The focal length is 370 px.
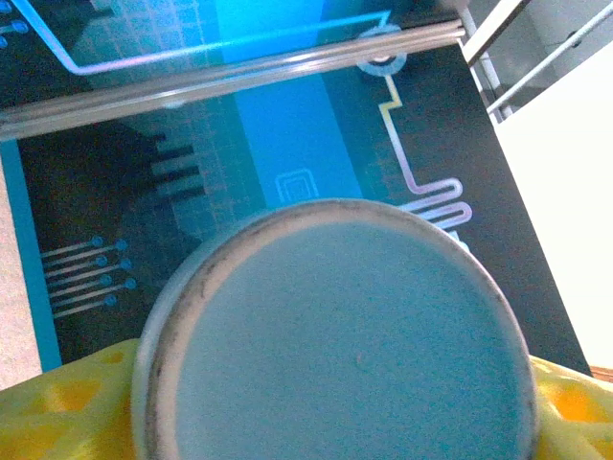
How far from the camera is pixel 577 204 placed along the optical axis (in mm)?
1958

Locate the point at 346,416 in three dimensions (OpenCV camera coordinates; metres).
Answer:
(0.007, 0.033, 0.066)

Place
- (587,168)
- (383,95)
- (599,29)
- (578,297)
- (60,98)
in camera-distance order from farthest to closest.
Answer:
(599,29), (578,297), (587,168), (383,95), (60,98)

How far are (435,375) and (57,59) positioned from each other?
0.737 m

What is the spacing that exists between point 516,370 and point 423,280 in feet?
0.079

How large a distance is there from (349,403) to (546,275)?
853 millimetres

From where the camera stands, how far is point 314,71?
78.7 cm

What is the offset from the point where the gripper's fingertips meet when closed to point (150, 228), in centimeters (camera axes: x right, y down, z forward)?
(-29.1, -3.6, 60.0)

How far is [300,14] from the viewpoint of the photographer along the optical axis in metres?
0.669

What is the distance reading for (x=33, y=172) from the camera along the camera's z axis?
26.81 inches

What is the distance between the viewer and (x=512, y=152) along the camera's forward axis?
2324mm

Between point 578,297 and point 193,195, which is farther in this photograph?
point 578,297

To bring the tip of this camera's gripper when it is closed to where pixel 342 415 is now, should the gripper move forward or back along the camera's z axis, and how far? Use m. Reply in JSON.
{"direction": "back", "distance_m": 0.028}

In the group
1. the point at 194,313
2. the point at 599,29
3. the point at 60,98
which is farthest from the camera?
the point at 599,29

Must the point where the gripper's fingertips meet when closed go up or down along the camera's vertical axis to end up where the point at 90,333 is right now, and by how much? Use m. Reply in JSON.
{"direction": "down", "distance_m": 0.148}

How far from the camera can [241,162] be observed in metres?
0.738

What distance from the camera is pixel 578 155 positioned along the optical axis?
6.213ft

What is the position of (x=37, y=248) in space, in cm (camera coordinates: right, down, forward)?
(-48.0, 3.4, 66.0)

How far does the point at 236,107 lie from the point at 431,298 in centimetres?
75.2

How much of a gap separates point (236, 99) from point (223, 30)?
0.140 m

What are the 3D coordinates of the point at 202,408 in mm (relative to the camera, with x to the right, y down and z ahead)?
(-18, 30, 63)

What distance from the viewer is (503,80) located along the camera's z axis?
2.668m

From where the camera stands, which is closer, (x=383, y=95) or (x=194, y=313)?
(x=194, y=313)

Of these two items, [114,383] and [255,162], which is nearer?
[114,383]

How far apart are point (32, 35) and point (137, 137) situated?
0.725 feet

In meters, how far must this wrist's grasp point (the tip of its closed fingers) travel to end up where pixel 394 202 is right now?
0.694

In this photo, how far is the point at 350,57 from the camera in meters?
0.792
